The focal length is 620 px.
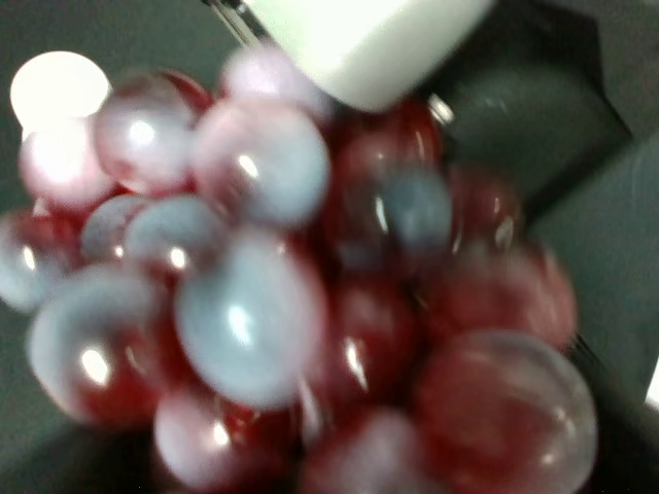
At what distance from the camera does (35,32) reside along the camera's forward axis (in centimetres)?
40.5

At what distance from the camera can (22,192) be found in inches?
15.10

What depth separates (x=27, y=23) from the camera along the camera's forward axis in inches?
16.00

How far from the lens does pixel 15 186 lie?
15.14 inches
